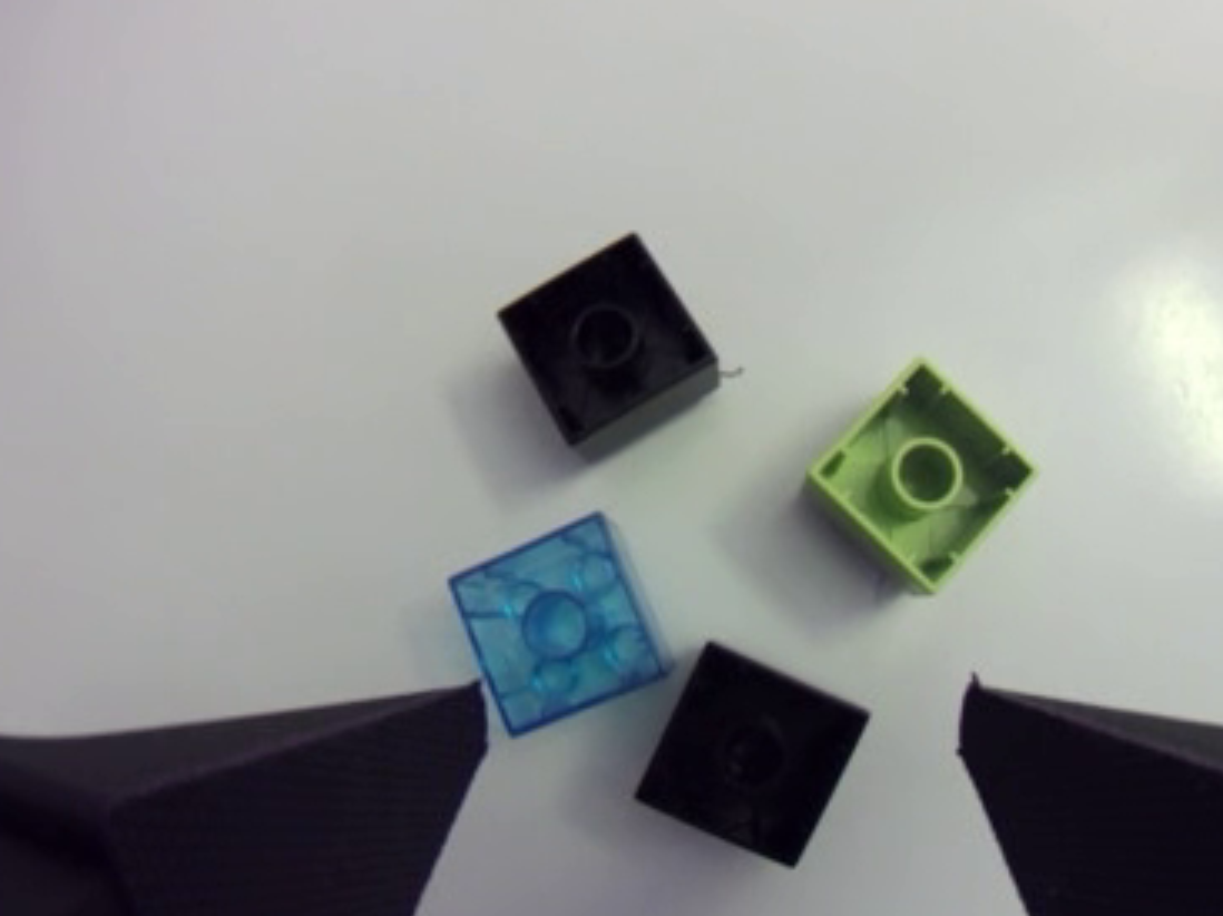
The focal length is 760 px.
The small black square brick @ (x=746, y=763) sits 129 millimetres from the camera.
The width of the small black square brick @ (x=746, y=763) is 32 millimetres.
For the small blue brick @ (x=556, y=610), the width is 31 millimetres.
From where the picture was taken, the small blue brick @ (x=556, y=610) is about 132 millimetres away.
